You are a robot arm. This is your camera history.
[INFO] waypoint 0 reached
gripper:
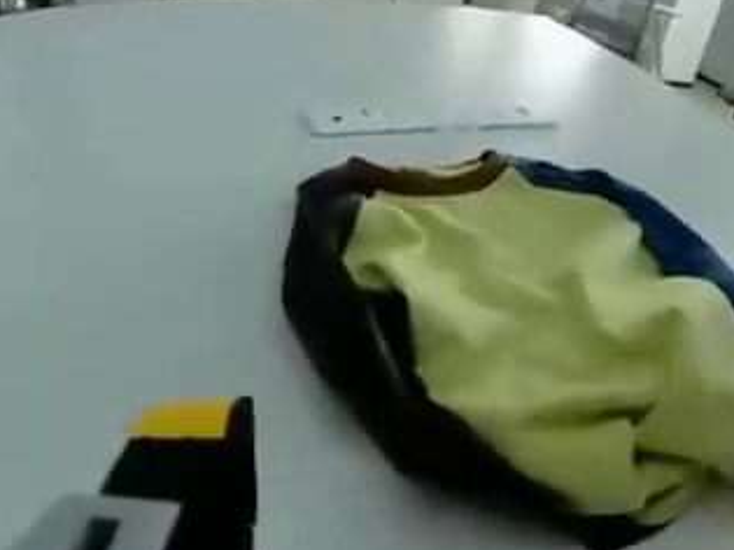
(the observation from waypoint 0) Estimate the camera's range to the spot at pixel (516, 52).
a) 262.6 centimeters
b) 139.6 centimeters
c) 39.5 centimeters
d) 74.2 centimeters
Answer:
d)
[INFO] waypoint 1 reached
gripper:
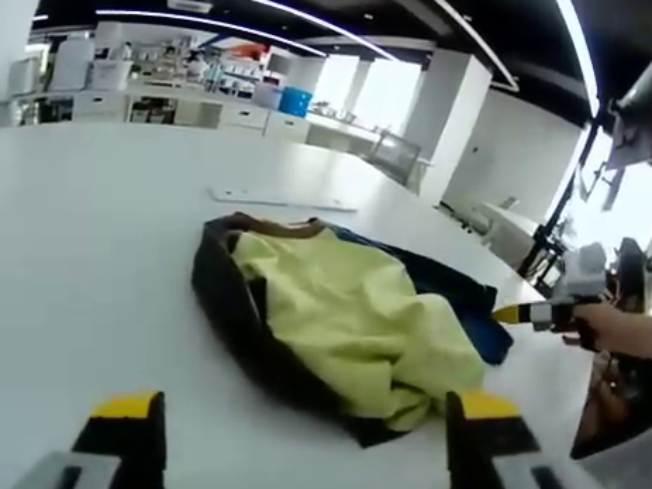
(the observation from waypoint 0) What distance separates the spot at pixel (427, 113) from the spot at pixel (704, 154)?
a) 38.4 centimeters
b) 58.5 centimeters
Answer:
a)
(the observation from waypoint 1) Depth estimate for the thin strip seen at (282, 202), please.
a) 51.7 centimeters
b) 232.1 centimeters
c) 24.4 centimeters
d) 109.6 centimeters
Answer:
a)
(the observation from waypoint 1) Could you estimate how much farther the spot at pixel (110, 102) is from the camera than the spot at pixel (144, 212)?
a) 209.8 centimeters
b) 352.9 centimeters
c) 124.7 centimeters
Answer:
c)
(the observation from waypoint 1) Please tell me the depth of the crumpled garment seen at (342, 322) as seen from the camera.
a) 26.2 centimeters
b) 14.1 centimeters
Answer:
a)
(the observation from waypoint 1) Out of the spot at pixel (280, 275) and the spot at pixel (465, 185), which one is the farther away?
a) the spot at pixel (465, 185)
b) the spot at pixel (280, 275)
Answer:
a)
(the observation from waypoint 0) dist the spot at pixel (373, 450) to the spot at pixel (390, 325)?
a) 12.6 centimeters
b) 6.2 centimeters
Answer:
b)
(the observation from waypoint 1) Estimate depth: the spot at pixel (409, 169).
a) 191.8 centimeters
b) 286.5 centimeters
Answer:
b)
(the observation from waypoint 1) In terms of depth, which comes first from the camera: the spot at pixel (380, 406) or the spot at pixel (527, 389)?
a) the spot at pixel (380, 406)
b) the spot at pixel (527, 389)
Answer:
a)
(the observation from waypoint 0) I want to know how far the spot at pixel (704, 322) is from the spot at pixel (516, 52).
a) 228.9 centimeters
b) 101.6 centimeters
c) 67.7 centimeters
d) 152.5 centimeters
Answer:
c)
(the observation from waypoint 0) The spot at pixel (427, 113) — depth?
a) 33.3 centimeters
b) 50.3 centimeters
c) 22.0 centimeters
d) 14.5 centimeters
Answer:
b)
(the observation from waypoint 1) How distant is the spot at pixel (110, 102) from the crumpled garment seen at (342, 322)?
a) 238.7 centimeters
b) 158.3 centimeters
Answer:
a)
